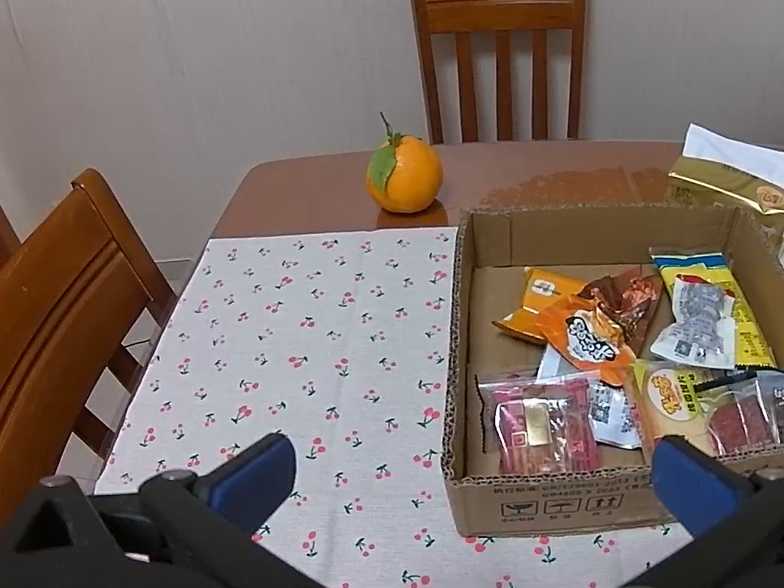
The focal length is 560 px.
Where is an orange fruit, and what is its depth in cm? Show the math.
Location: (404, 177)
Edges: (393, 213), (415, 136)
Size in pixels = √((415 − 393)² + (213 − 136)²) = 80 px
Real size ≈ 8.3 cm
Depth = focal length × real size / size in pixels = 560 × 8.3 / 80 = 58.1 cm
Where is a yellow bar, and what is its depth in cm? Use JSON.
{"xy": [743, 321], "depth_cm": 40.9}
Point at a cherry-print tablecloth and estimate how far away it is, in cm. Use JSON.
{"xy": [301, 328], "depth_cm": 47.5}
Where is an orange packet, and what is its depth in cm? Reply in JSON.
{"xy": [586, 332], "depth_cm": 39.3}
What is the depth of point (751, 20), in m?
1.12
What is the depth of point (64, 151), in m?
1.35
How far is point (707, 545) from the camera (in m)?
0.07
